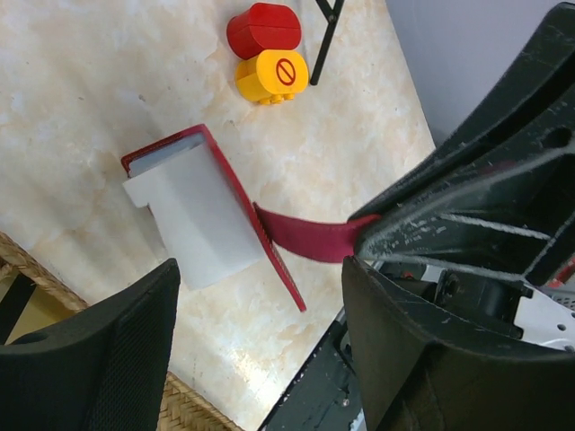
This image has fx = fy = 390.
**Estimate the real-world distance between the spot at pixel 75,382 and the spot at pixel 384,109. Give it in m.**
Approximately 0.508 m

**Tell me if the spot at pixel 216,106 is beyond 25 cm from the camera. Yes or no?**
Yes

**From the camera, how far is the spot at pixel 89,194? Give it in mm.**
Approximately 262 mm

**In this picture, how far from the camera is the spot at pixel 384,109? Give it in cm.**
Approximately 51.3 cm

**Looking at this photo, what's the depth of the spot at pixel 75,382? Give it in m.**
Approximately 0.059 m

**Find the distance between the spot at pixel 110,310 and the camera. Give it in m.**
Approximately 0.089 m

